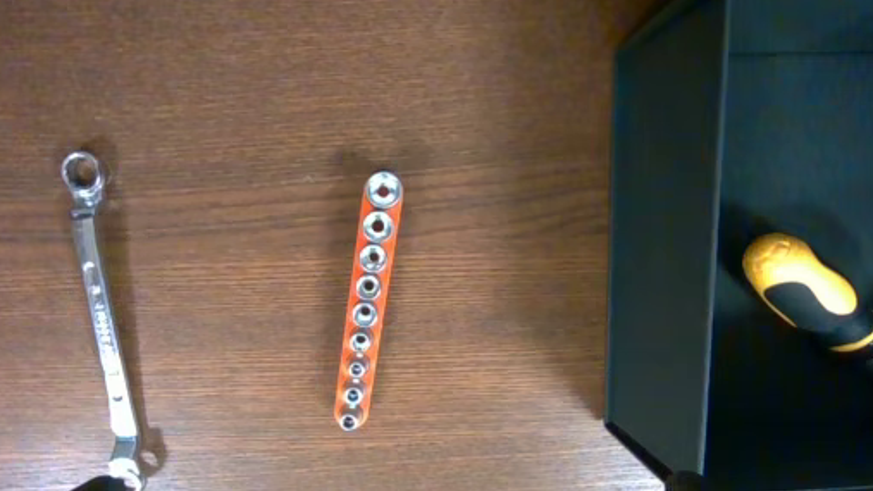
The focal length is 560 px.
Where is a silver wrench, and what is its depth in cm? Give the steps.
Position in the image: (81, 173)
Opposite edges: (80, 153), (126, 484)
Size in the image = sqrt((126 - 80)**2 + (484 - 153)**2) = 334 px
True size ~ 16.0 cm
Depth = focal length * true size / size in the image = 560 * 16.0 / 334 = 26.8 cm
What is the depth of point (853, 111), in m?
0.260
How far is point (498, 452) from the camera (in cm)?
28.3
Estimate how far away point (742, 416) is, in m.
0.277
